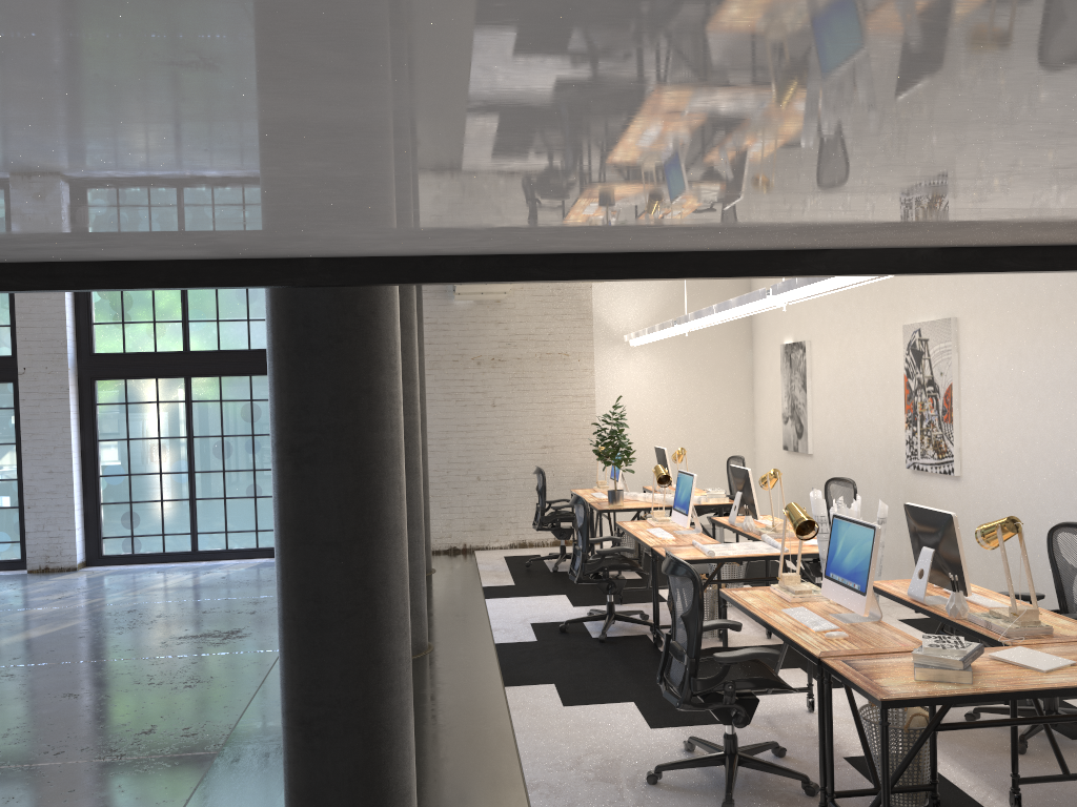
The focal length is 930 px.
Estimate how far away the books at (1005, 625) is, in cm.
423.6
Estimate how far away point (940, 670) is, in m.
3.589
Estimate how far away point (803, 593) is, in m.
4.994
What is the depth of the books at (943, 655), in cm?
361.7
